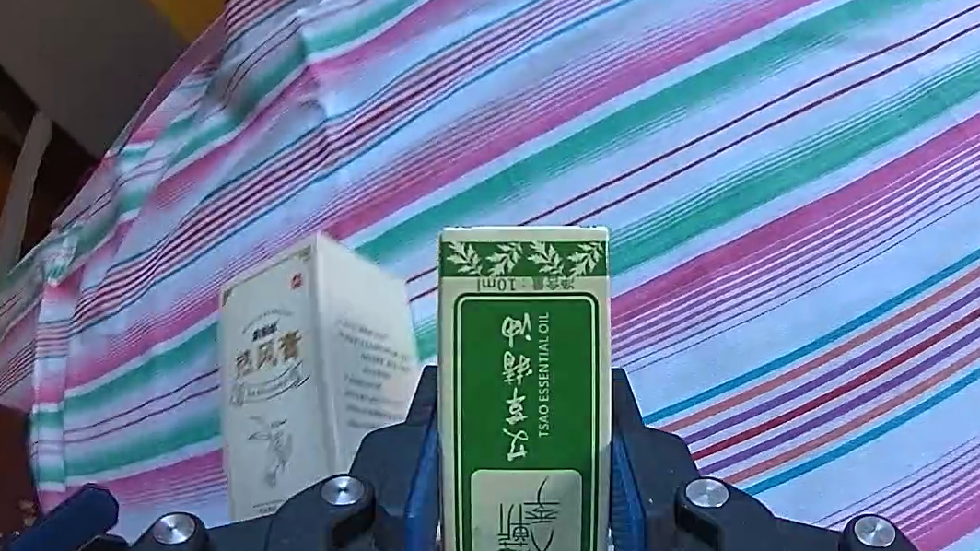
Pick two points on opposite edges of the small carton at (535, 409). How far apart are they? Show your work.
Physical span: about 2.9 cm
Endpoints: (438, 411), (610, 409)
Span in the image = sqrt((610 - 438)^2 + (411 - 409)^2) = 172 px
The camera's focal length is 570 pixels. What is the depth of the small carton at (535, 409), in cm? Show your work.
Distance from the camera = focal length * physical span / span in the image = 570 * 2.9 / 172 = 9.6 cm
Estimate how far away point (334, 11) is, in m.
0.288
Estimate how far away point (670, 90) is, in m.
0.194
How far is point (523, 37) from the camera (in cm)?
23.2
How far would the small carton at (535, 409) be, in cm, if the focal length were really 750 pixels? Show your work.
Distance from the camera = focal length * physical span / span in the image = 750 * 2.9 / 172 = 12.6 cm
